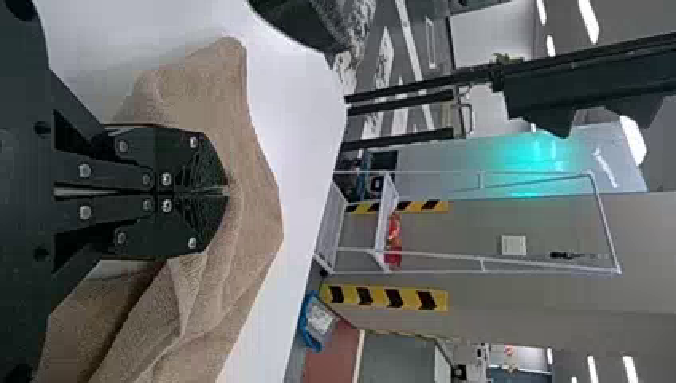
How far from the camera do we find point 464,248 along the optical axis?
6.706 ft

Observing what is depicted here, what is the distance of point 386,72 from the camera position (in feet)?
13.549

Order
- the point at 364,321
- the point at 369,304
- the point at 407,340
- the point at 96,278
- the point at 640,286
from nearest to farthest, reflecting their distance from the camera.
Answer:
the point at 96,278, the point at 640,286, the point at 369,304, the point at 364,321, the point at 407,340

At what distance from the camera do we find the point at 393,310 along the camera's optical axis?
2164 millimetres

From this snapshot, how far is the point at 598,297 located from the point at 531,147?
3.467 ft

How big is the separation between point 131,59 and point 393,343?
3.867m

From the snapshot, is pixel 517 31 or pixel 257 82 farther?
pixel 517 31

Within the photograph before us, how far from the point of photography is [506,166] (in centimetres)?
231.0

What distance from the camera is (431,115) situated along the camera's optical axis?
21.160 feet

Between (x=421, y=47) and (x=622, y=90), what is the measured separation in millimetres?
5076

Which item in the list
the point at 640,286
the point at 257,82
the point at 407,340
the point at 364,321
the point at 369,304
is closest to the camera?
the point at 257,82

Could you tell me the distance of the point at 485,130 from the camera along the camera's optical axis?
8766 mm

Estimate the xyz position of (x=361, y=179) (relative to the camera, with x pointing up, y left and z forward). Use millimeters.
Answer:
(79, -134, 2593)

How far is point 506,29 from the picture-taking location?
8.555 m

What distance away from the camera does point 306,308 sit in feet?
6.486

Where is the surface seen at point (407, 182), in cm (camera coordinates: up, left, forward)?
(5.2, -45.8, 247.3)

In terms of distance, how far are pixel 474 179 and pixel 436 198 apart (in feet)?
0.929

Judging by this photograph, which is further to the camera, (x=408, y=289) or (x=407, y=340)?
(x=407, y=340)

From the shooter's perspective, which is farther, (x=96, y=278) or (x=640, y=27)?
(x=640, y=27)

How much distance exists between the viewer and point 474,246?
80.06 inches

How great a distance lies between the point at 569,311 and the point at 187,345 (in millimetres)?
1917

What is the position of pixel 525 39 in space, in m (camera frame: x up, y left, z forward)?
(3.670, -4.430, 8.349)

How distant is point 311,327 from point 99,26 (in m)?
1.910
